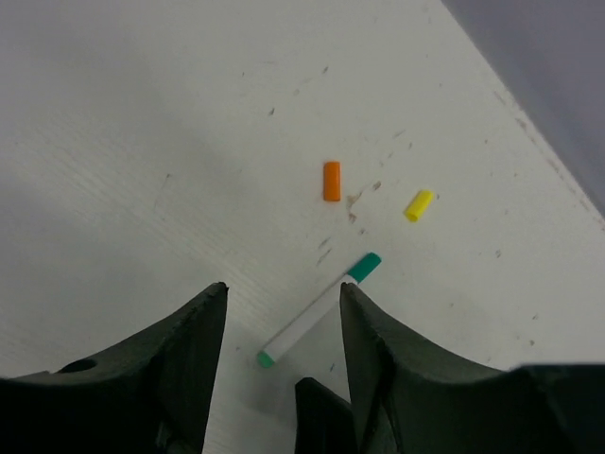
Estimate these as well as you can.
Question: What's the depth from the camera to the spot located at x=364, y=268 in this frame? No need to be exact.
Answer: 30 centimeters

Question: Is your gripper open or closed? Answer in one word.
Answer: Open

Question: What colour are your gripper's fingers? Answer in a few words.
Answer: Black

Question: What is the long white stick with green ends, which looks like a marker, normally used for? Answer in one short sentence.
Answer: A marker is normally used for writing or drawing.

